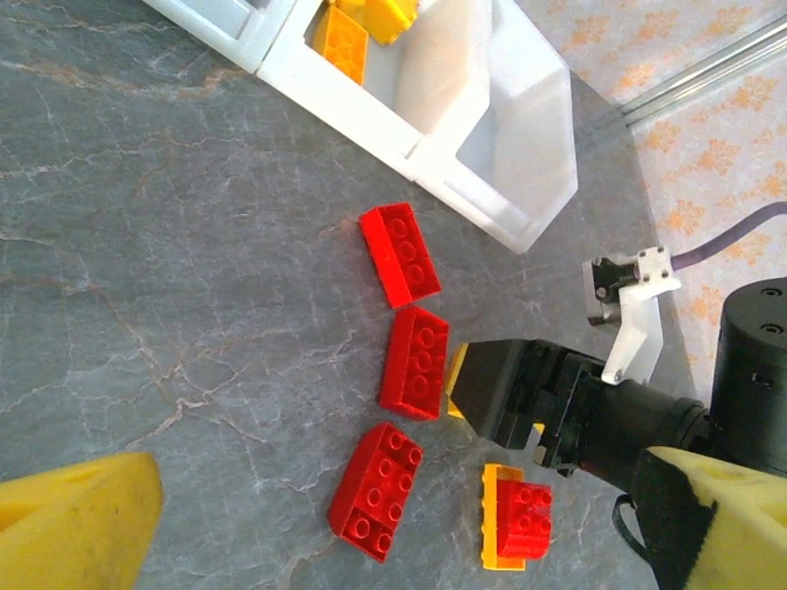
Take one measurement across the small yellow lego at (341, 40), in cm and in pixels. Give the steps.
Actual size ~ 3.8 cm
Opposite edges: (320, 23), (366, 60)
Apparent size = sqrt((366 - 320)**2 + (60 - 23)**2) = 59 px
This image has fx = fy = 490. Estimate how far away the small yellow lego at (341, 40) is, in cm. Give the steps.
Depth = focal length * actual size / apparent size = 490 * 3.8 / 59 = 31.6 cm
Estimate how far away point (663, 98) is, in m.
0.76
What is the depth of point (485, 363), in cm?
28.2
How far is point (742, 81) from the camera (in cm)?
69.8
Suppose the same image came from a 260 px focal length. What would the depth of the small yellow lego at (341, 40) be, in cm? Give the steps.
Depth = focal length * actual size / apparent size = 260 * 3.8 / 59 = 16.7 cm
